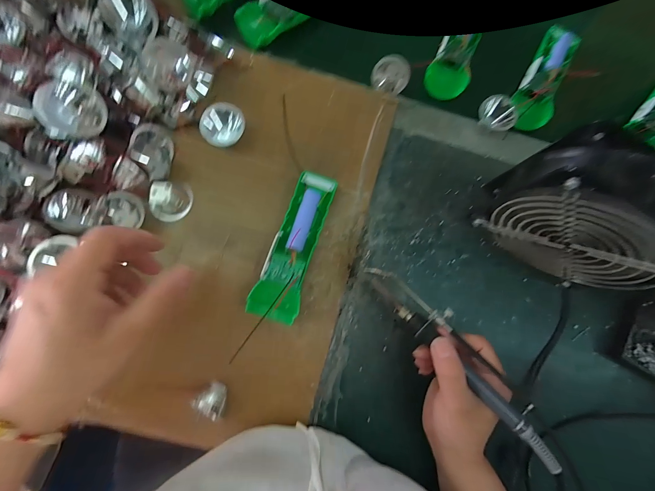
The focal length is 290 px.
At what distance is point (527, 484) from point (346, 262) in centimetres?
28.3

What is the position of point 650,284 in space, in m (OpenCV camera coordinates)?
(0.257, 0.031, 0.228)

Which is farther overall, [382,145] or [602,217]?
[382,145]

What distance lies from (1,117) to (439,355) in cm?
41.0

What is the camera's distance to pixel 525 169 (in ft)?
0.86

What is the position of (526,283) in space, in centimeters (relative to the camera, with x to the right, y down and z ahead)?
(22.8, 4.3, 32.7)

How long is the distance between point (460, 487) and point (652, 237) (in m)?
0.24

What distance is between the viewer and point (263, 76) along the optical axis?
0.34 m

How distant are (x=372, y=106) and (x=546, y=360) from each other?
34.7cm

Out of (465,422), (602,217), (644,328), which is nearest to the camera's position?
(602,217)

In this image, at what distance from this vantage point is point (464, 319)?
32.3cm

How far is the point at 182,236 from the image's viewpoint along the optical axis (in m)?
0.31

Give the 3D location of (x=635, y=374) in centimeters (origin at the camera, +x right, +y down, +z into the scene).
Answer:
(33.1, 13.9, 30.7)

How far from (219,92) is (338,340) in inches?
12.33

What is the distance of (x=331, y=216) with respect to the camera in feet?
1.06

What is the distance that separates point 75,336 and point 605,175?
1.159 ft

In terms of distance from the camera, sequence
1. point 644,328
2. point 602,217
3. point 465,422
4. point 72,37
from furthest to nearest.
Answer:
point 644,328 > point 72,37 > point 465,422 > point 602,217

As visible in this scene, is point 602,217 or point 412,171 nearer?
point 602,217

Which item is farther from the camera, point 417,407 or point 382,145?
point 382,145

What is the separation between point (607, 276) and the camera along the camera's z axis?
0.26 metres

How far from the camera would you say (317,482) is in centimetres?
20.6

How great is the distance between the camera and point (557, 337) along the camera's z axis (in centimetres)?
32.0

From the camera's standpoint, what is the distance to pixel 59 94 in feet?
0.81
